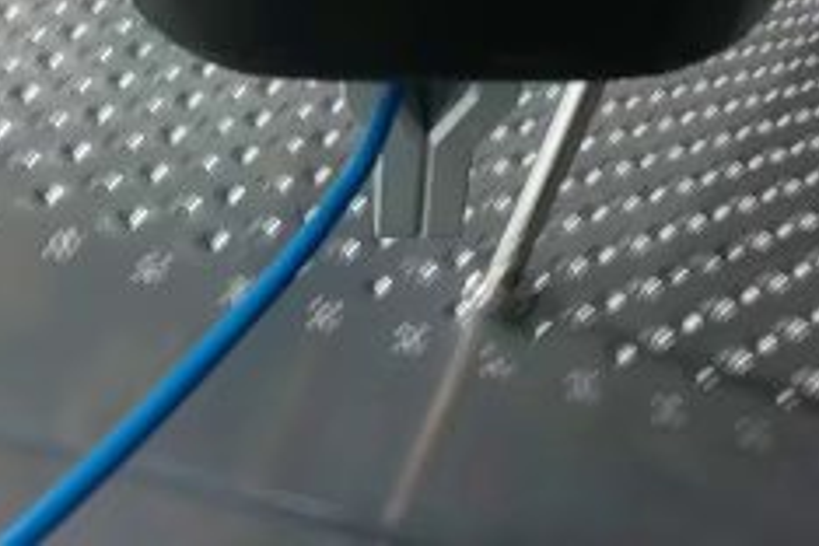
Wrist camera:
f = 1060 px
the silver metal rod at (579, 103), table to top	6.1 cm
